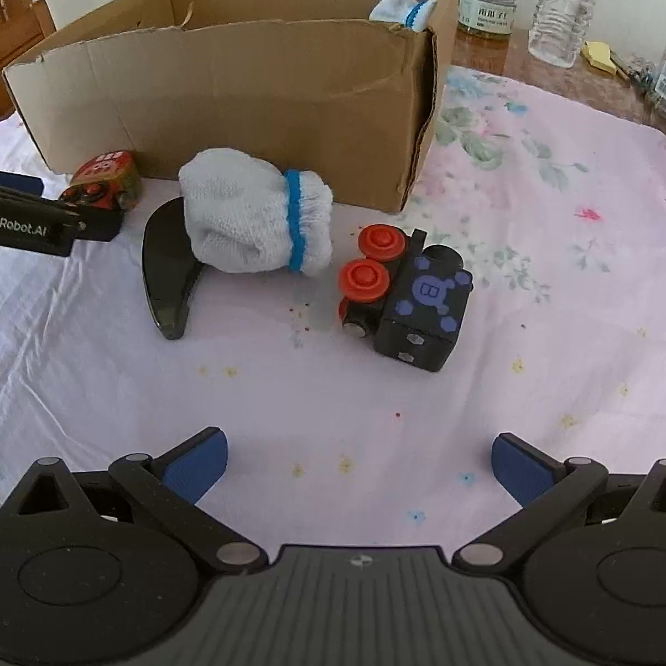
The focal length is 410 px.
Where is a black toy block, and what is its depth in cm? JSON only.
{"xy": [407, 295], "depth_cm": 15.1}
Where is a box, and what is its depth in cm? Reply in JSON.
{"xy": [265, 60], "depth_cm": 14.2}
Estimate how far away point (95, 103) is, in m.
0.174
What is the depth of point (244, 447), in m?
0.149
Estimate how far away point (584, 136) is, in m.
0.271
